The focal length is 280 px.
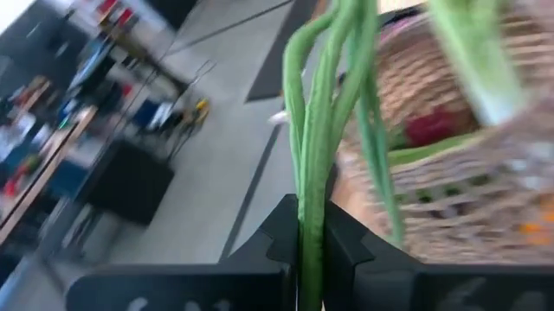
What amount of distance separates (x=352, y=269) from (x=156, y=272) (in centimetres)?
3.8

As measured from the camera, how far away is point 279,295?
0.116ft

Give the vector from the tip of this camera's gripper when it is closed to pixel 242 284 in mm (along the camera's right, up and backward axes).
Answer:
(-15, 3, 75)

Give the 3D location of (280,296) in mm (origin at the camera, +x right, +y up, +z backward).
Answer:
(0, -18, -36)

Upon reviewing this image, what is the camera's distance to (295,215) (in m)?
0.09

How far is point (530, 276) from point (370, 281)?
0.02m

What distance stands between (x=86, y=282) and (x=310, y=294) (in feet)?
0.19

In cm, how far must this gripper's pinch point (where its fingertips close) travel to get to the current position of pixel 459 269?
7.6

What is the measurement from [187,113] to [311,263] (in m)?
3.35

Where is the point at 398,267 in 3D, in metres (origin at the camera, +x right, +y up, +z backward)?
(0.024, -0.022, -0.056)

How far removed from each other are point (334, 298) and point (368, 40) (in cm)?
8.0

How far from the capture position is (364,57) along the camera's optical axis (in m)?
0.09

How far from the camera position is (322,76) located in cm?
8.8

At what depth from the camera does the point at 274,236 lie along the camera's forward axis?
0.07 metres

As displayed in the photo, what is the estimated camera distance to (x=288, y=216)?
0.274 feet

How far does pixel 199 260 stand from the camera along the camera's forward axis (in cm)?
203.1

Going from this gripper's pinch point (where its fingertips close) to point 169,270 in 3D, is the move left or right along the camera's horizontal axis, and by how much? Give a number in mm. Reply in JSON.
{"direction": "left", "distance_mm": 24}

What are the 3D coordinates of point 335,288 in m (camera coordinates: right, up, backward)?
(0.014, -0.032, -0.069)

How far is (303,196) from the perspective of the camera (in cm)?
8.3

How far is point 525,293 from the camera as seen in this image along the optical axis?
3.5 cm
